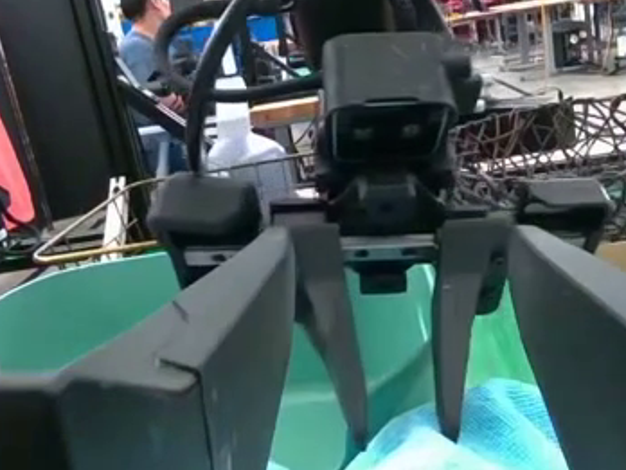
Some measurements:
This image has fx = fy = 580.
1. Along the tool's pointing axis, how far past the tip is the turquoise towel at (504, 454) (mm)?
Around 45 mm.
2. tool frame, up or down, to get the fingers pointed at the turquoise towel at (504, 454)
Down.
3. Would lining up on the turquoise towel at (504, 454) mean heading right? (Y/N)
Y.
